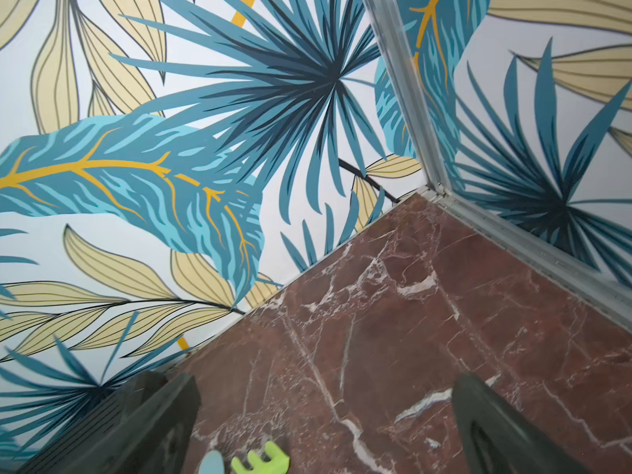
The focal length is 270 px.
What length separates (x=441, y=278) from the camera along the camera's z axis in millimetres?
410

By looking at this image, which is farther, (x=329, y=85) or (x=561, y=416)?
(x=329, y=85)

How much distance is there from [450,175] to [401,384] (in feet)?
1.35

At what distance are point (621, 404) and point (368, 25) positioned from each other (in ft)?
1.81

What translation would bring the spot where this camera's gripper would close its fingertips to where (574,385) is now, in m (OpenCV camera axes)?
(0.254, 0.088, 0.162)

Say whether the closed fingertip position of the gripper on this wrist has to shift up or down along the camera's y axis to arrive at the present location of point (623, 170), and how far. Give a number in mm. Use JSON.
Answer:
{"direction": "up", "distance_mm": 109}

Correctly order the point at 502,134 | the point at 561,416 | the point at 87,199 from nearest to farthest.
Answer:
the point at 561,416
the point at 502,134
the point at 87,199

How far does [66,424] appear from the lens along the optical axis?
66.0 cm

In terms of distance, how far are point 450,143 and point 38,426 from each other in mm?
1078

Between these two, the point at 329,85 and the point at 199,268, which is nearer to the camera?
the point at 329,85

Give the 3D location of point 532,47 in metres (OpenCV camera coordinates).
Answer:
(0.217, -0.177, 0.257)

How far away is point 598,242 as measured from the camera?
320mm

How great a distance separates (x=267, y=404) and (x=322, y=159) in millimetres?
416

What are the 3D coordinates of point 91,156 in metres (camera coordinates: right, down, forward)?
(-0.361, -0.121, 0.437)

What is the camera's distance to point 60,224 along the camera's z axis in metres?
0.47

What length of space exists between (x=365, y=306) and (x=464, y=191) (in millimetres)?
316

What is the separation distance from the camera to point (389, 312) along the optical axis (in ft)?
1.38

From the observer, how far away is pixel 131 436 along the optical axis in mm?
68

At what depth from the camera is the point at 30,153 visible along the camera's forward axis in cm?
41.7

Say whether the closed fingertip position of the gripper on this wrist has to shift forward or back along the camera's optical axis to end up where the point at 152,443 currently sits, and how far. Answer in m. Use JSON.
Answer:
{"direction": "back", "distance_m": 0.021}

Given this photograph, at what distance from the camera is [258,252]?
1.922 feet

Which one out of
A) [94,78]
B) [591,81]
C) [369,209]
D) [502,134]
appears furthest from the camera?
[369,209]

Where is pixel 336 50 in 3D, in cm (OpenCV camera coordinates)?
(3.6, -29.7, 45.0)

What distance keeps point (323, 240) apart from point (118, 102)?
427 mm

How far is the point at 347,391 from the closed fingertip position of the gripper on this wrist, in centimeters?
32.1

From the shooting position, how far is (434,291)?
40.3cm

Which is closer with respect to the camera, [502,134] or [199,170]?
[502,134]
